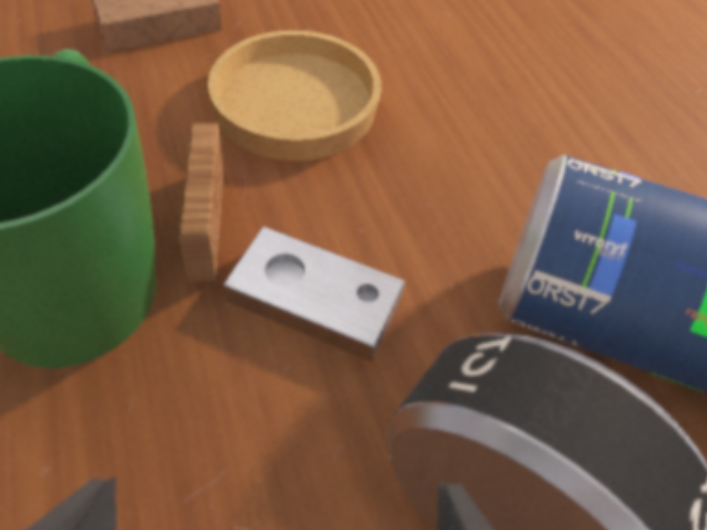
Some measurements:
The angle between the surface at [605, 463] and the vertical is 81°.
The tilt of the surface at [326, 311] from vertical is 90°.
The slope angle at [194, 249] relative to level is 90°.
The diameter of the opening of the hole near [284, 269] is 16 mm.
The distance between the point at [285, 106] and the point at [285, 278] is 109 mm.
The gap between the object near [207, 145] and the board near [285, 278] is 8 mm.
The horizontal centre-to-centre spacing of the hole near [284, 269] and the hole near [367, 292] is 34 mm.
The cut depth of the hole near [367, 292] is 5 mm.
